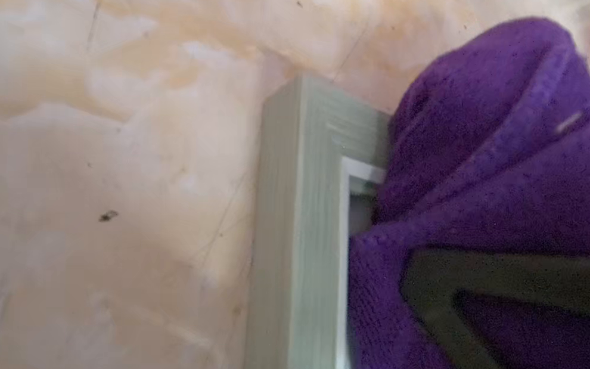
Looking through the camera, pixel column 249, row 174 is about 115 millimeters away.
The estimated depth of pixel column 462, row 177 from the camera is 112 millimeters.
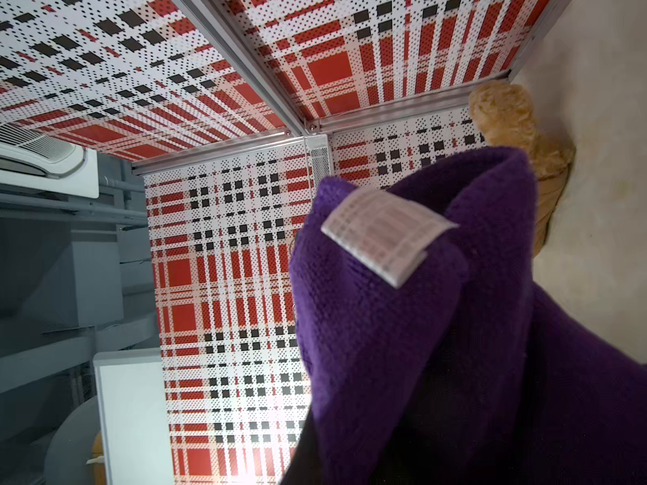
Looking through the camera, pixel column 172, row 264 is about 810 millimeters away.
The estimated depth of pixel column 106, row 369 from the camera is 927 millimeters.
